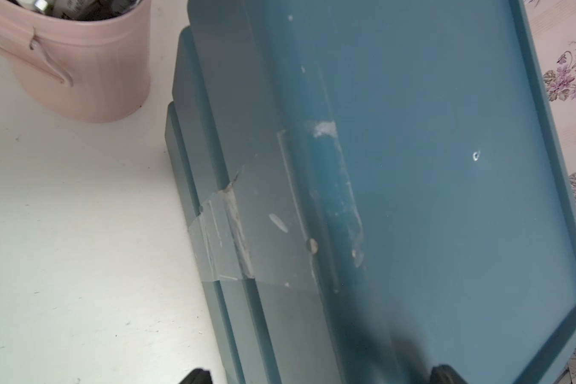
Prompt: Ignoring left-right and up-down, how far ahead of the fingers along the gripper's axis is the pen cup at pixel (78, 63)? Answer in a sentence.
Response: Moving straight along its axis, the tool tip reaches the level of the pen cup at pixel (78, 63) after 0.132 metres.

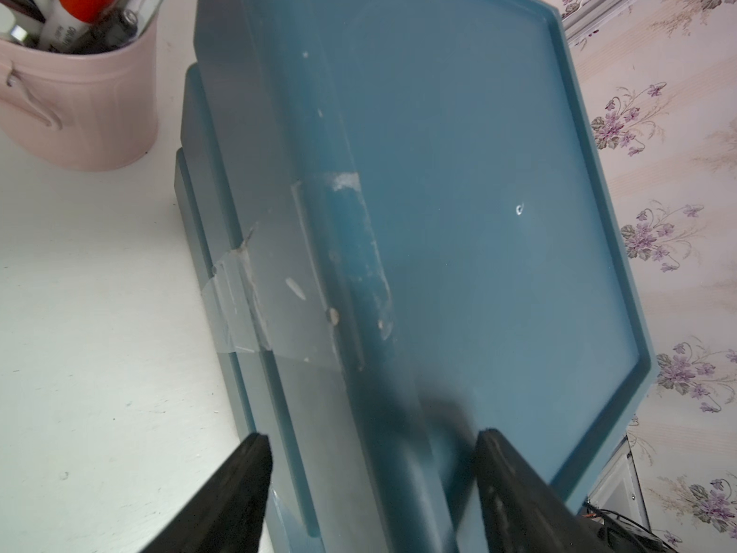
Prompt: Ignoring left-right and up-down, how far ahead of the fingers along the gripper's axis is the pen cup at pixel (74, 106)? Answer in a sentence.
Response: Moving straight along its axis, the tool tip reaches the level of the pen cup at pixel (74, 106) after 0.125 metres.

